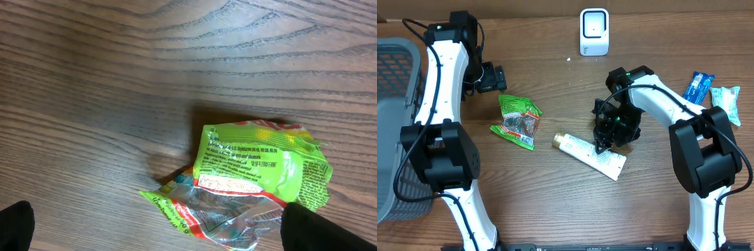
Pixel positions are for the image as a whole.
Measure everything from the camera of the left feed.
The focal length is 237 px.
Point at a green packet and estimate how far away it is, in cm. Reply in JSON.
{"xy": [255, 181], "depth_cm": 16.8}
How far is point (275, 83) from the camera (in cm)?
18.9
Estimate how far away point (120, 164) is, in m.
0.230
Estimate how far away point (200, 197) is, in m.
0.200
